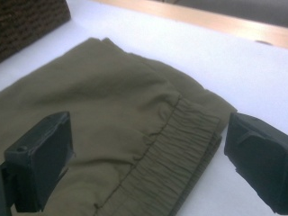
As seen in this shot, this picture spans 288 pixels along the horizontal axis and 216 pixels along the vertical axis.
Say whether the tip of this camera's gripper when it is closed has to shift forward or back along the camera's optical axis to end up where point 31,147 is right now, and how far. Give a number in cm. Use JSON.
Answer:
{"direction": "back", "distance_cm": 4.9}

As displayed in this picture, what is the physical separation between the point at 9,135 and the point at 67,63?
4.94 inches

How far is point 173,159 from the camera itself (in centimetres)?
18.5

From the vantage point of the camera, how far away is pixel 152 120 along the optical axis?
219 mm

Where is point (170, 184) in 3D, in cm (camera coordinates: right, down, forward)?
(2.3, 6.7, 17.1)

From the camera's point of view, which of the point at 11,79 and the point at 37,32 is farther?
the point at 37,32

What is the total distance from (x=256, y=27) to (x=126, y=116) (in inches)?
12.73

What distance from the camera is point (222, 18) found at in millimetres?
413

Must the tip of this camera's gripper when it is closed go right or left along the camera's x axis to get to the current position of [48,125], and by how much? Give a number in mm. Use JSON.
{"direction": "left", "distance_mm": 41}

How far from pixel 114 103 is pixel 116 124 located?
42mm

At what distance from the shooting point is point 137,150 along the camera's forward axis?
192 mm

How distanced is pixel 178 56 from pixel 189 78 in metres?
0.078

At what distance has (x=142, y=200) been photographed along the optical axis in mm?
163

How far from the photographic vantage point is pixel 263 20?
1.580m

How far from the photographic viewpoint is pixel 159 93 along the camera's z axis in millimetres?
235

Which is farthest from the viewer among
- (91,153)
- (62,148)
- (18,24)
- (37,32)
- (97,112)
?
(37,32)

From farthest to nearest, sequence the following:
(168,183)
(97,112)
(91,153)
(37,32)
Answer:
(37,32) → (97,112) → (91,153) → (168,183)

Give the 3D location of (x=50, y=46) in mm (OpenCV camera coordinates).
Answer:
(-177, -117, 359)

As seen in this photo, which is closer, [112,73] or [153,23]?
[112,73]

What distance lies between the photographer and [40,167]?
6.6cm

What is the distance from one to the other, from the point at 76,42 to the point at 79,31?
1.61 inches

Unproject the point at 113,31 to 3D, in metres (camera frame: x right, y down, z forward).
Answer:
(-0.059, -0.150, 0.376)

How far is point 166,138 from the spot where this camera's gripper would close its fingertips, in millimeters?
94

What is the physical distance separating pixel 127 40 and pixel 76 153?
0.768ft

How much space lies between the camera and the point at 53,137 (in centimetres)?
7.5

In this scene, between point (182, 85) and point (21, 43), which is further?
point (21, 43)

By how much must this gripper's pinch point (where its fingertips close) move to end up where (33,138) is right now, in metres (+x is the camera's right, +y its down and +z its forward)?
(-0.042, 0.005, -0.043)
